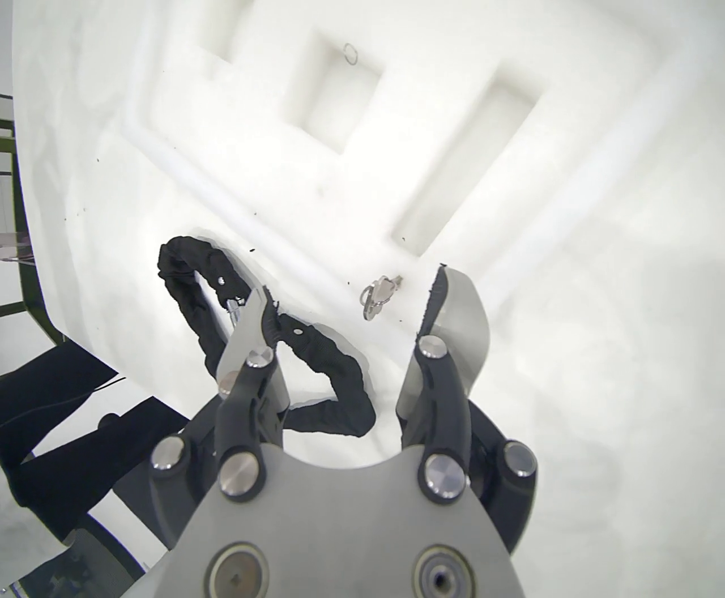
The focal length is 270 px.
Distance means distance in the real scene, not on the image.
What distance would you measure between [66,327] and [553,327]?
690mm

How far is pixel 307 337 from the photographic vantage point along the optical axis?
22.1cm

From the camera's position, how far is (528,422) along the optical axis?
0.19m

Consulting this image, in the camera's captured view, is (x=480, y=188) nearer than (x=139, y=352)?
Yes

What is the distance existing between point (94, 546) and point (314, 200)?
1500 millimetres

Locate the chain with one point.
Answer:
(193,294)

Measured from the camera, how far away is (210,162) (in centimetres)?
19.4

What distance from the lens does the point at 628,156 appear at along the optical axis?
102 millimetres

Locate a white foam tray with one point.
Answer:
(187, 187)

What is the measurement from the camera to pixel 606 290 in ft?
0.49

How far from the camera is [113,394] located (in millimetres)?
998

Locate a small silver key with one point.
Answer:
(375, 297)

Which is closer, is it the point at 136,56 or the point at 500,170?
the point at 500,170

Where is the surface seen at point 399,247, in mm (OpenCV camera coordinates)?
(26, -24, 158)

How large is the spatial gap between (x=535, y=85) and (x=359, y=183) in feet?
0.31

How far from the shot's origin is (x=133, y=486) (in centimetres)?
84.1

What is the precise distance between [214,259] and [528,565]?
0.40m

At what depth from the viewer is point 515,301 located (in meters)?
0.17

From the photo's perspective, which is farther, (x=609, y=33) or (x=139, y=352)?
(x=139, y=352)

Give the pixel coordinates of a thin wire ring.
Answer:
[352, 55]

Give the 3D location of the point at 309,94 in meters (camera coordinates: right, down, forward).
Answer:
(-0.027, -0.115, 0.155)
